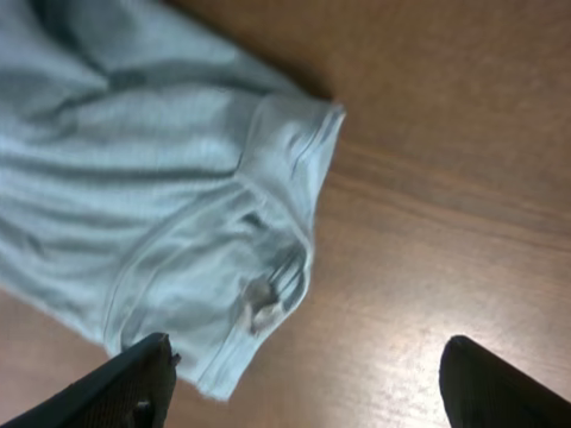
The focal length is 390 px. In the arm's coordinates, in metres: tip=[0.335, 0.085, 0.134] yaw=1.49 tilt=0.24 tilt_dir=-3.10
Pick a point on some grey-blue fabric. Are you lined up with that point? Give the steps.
Grey-blue fabric: at (132, 149)
Where the gripper would land: (315, 228)
Gap right in the image ≈ -0.105 m
Gap up in the image ≈ 0.046 m
Image right, in the arm's axes = (cos(yaw), sin(yaw)) = (cos(1.49), sin(1.49)) = (0.081, 0.997)
Image up, in the arm's axes = (-sin(yaw), cos(yaw)) = (-0.997, 0.081)
Move = gap right · image right + gap up · image up = -0.105 · (0.081, 0.997) + 0.046 · (-0.997, 0.081) = (-0.054, -0.101) m
Goal = tip + move = (0.335, 0.085) + (-0.054, -0.101) = (0.281, -0.016) m
Distance to move = √((-0.054)² + (-0.101)²) = 0.115 m
Lined up (within 0.02 m)? 0.115 ≥ 0.02, so no
